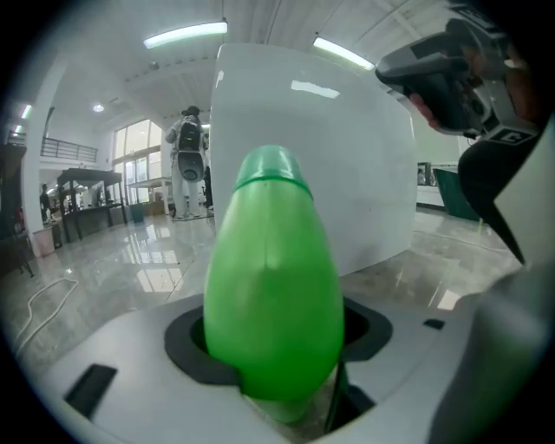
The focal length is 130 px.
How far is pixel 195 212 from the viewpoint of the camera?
5.314ft

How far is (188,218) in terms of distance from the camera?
4.690 feet

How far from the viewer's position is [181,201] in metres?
1.488

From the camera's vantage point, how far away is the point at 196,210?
5.327 feet
